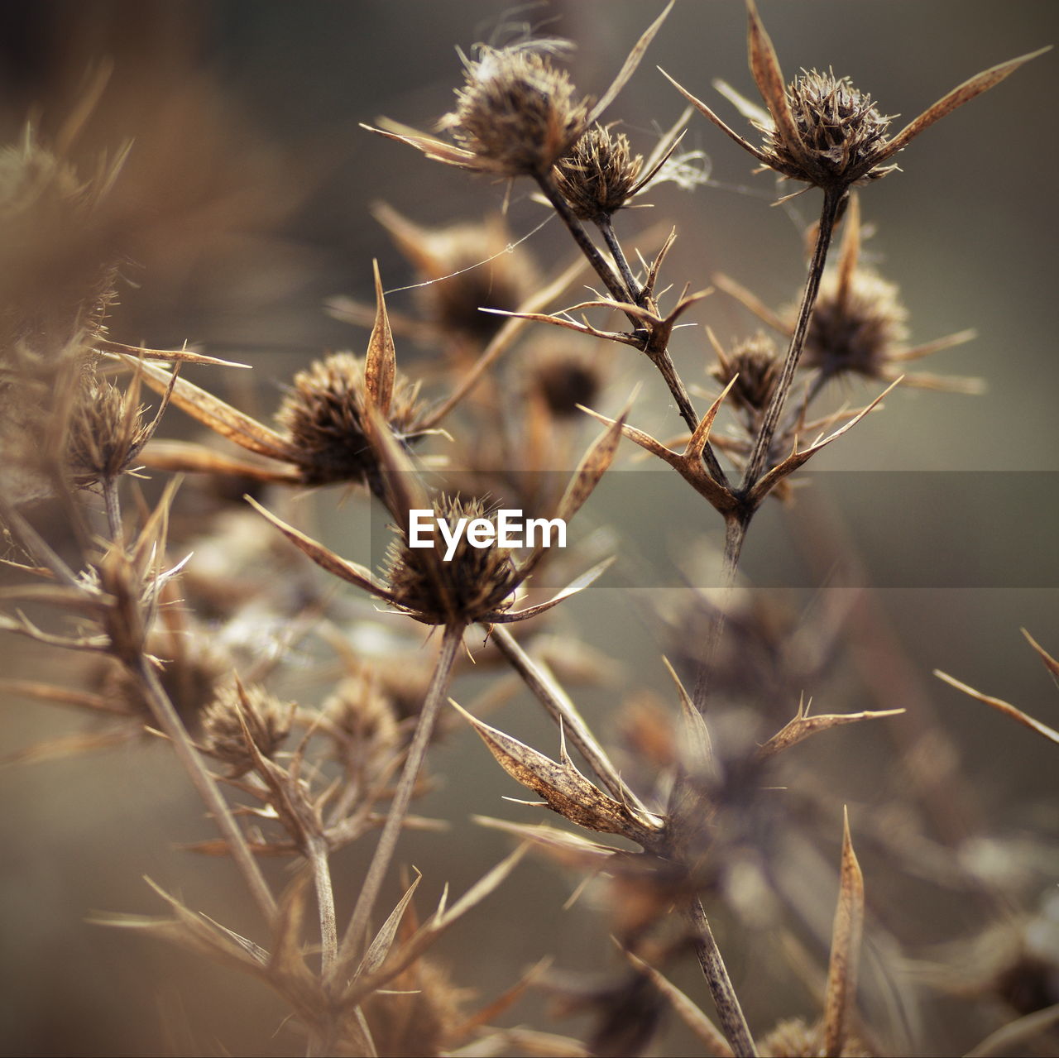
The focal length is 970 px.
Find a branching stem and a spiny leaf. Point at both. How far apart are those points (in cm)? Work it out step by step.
Branching stem: at (404, 792), depth ~ 9.7 cm
Spiny leaf: at (558, 784), depth ~ 10.3 cm
Gap across the image ~ 1.6 cm
Depth gap = 10.3 - 9.7 = 0.6 cm
Distance = sqrt(gap across the image**2 + depth gap**2) = sqrt(1.6**2 + 0.6**2) = 1.7 cm
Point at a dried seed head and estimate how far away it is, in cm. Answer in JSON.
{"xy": [517, 112], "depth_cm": 10.0}
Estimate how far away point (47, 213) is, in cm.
10.1
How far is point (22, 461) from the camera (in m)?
0.099
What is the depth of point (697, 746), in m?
0.102
